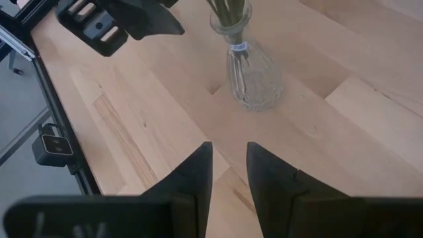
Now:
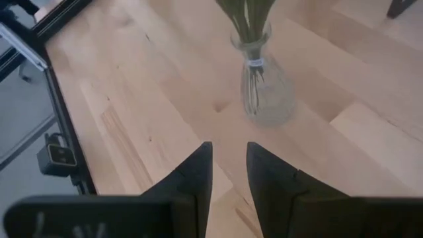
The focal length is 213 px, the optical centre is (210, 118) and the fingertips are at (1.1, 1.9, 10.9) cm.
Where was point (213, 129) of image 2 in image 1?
[209, 113]
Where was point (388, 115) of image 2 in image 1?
[384, 88]
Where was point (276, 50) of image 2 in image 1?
[261, 28]
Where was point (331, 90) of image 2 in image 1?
[326, 66]
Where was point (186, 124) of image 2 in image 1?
[180, 108]
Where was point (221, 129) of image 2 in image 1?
[216, 112]
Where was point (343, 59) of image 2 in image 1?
[336, 32]
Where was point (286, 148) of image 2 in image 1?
[281, 129]
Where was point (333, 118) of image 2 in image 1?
[328, 93]
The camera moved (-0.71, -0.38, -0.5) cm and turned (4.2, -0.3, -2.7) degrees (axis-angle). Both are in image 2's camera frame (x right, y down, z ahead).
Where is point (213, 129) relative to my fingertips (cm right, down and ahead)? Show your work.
Match in image 1: (209, 113)
Lens distortion: small
With the camera's turn undone = (209, 113) rotated by (-4.2, 0.3, 2.7) degrees = (210, 129)
Disparity in x = 210 − 213 = -3 px, too small to triangulate
Depth by eye ≈ 31.6 cm
Right of the camera = (x − centre x) × depth / focal length = (213 − 210) × 31.6 / 213 = 0.4 cm
Down from the camera = (y − centre y) × depth / focal length = (129 − 118) × 31.6 / 213 = 1.6 cm
From the fingertips = (right, down, depth) − fingertips = (0.4, 1.6, 31.6) − (1.1, 1.9, 10.9) = (-0.7, -0.3, 20.7) cm
Would closing now pinch that exact spot? no
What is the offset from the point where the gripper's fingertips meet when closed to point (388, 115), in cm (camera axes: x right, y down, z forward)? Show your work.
Match in image 1: (384, 88)
Lens distortion: small
With the camera's turn undone = (384, 88) rotated by (-4.2, 0.3, 2.7) degrees = (386, 112)
Disparity in y = 112 − 115 = -3 px, too small to triangulate
Depth by eye ≈ 24.6 cm
Right of the camera ≈ 20.9 cm
Down from the camera ≈ -0.4 cm
From the fingertips = (right, down, depth) − fingertips = (20.9, -0.4, 24.6) − (1.1, 1.9, 10.9) = (19.8, -2.3, 13.7) cm
Would closing now pinch that exact spot? no
